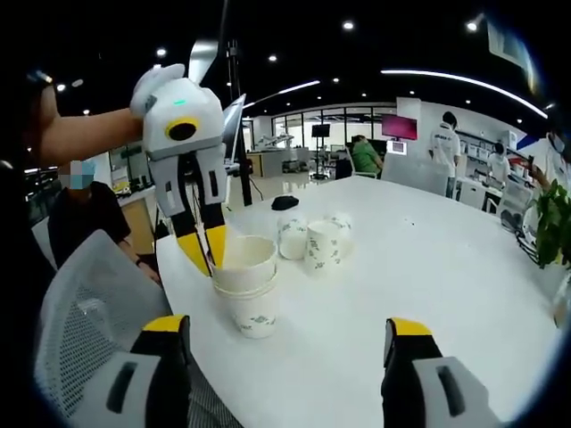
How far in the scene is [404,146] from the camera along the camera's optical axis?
224.7cm

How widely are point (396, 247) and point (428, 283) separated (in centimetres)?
13.2

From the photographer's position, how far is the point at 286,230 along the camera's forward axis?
1.197 ft

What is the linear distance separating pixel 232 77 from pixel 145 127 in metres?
0.695

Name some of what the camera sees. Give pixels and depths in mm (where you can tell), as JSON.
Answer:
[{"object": "top cup", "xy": [243, 258], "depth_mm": 218}, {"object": "bench", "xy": [428, 267], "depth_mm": 303}, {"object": "mesh chair", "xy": [76, 308]}]

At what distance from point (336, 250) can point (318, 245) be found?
0.100ft

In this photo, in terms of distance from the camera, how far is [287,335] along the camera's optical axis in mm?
215

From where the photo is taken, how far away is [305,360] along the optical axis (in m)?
0.180

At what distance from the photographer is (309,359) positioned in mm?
181

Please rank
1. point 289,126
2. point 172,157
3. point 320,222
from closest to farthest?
point 172,157, point 320,222, point 289,126

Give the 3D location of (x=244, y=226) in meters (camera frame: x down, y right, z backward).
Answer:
(-0.010, -0.117, -0.524)

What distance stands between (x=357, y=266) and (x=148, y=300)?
0.381 meters

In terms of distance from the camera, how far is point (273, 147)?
4902 mm

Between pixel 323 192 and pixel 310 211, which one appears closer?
pixel 310 211

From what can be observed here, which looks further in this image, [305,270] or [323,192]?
[323,192]

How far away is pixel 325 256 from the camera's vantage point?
0.297 m

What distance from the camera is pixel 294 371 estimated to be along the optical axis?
168 millimetres

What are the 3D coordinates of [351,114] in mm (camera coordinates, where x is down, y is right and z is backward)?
(-3251, 1854, -4351)
